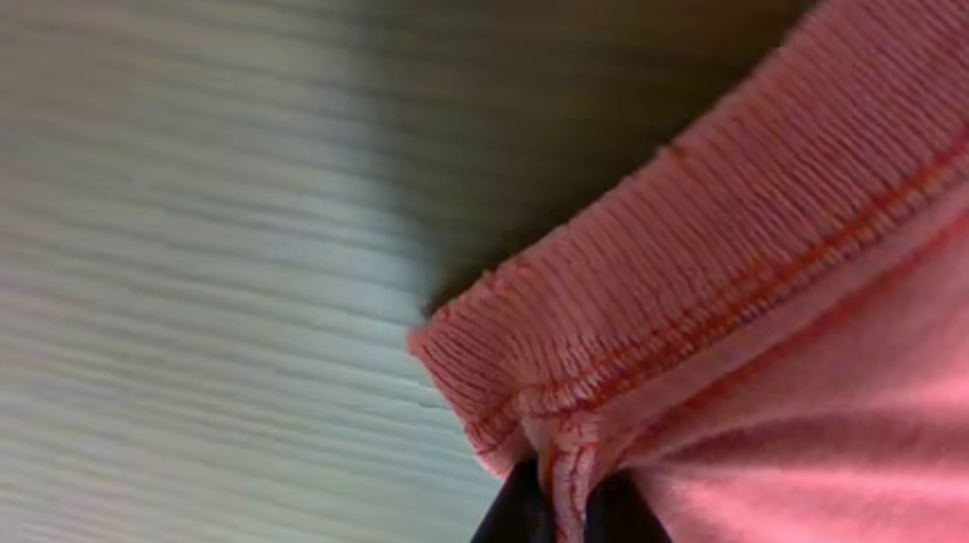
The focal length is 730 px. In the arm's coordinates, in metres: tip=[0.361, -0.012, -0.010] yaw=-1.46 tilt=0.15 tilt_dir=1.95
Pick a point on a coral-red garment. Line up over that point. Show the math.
Coral-red garment: at (907, 323)
Spot straight below the gripper: (566, 479)
Gap right in the picture ≈ 0.037 m
Gap up in the picture ≈ 0.031 m
Picture right, in the arm's axes = (cos(yaw), sin(yaw)) = (cos(-1.46), sin(-1.46)) = (0.111, -0.994)
Picture up, in the arm's axes = (-sin(yaw), cos(yaw)) = (0.994, 0.111)
Move = gap right × picture right + gap up × picture up = 0.037 × (0.111, -0.994) + 0.031 × (0.994, 0.111) = (0.035, -0.033) m
Target = tip + move = (0.361, -0.012) + (0.035, -0.033) = (0.396, -0.045) m
Distance to move = √(0.035² + (-0.033)²) = 0.048 m
Already lined up (within 0.02 m)? 0.048 ≥ 0.02, so no
